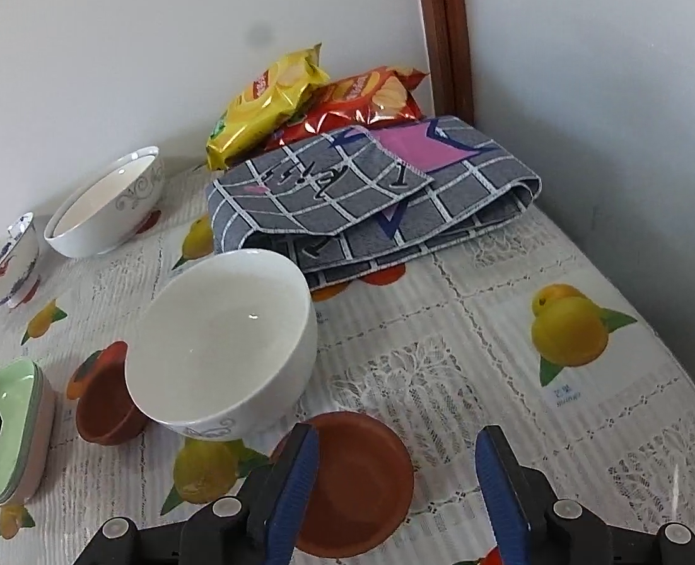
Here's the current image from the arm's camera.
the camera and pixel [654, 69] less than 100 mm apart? nope
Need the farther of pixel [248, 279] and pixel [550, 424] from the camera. Pixel [248, 279] is further away.
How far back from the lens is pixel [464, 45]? About 502 mm.
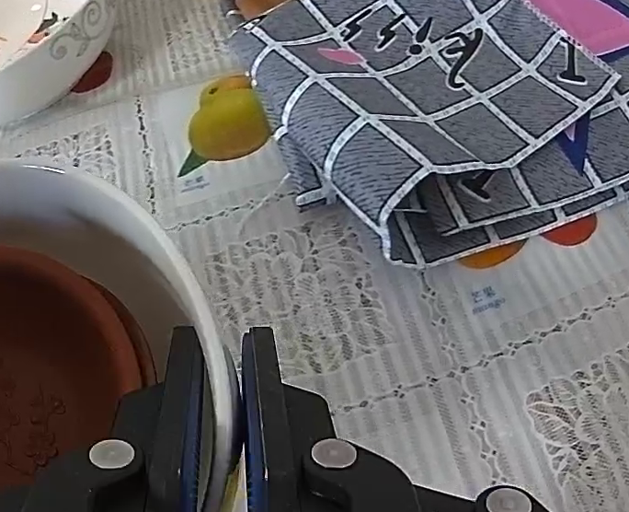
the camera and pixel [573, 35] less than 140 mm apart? nope
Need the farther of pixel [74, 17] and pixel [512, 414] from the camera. Pixel [74, 17] is further away.
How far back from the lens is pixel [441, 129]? About 266 mm.
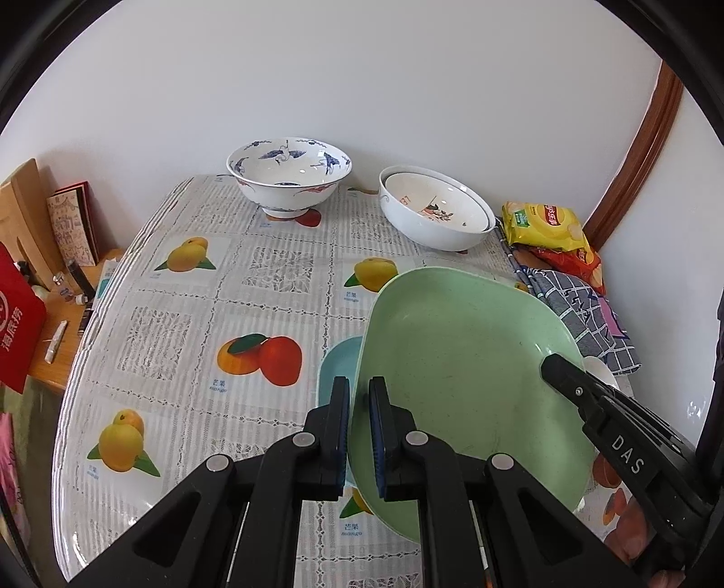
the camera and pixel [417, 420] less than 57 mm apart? nope
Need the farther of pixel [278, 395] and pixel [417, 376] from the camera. Pixel [278, 395] is further away.
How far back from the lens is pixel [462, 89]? About 335 mm.
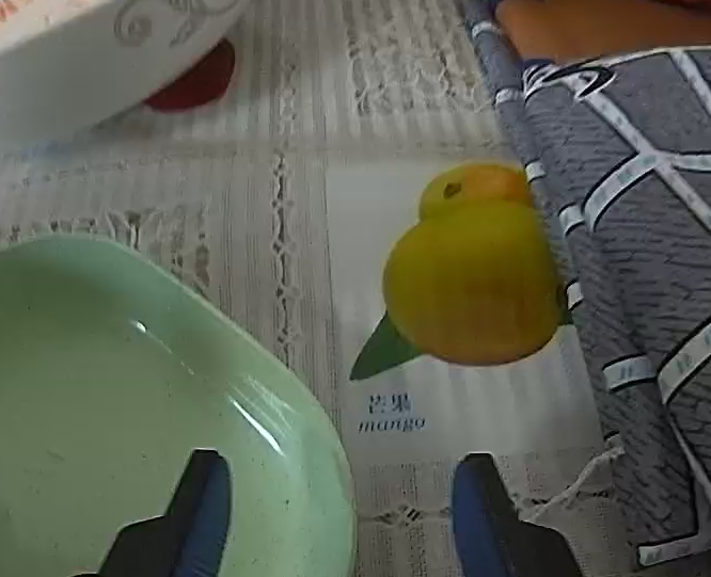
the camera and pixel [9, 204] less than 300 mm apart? yep
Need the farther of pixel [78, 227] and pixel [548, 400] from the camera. Pixel [78, 227] is further away.
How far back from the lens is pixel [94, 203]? About 205 mm.
